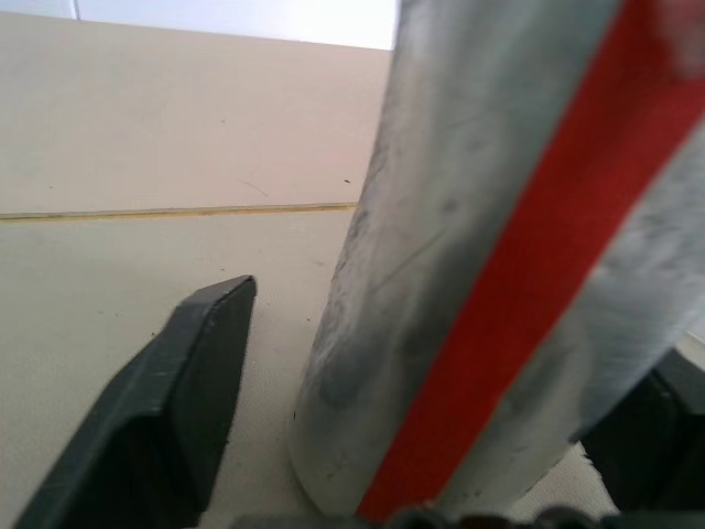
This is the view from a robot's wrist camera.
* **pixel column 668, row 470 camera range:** 64 millimeters
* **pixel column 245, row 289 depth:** 92 millimeters
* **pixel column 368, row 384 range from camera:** 66 millimeters
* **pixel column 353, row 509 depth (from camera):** 76 millimeters
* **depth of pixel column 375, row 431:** 67 millimeters
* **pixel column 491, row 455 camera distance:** 64 millimeters
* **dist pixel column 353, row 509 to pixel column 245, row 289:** 47 millimeters
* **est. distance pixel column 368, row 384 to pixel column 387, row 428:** 7 millimeters
